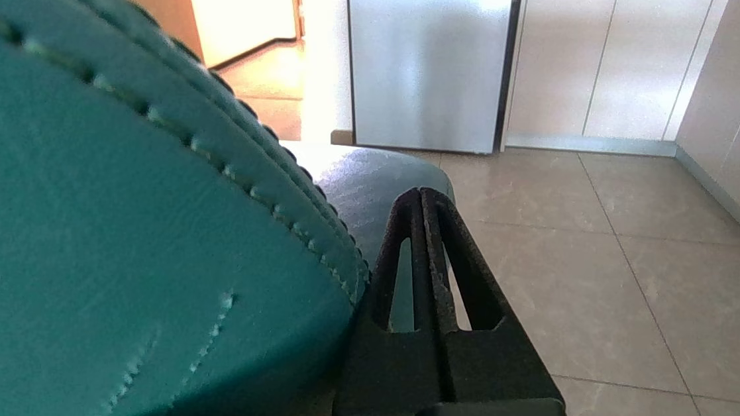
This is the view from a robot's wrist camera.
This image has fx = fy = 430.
Is pixel 601,55 at less than 4m from the camera? -> Yes.
Let me check the distance from the fridge located at 430,65 to pixel 729,395. In metres, please. -> 1.41m.
From this vantage point, how far off is pixel 584,172? In metres, please. -> 1.75m.
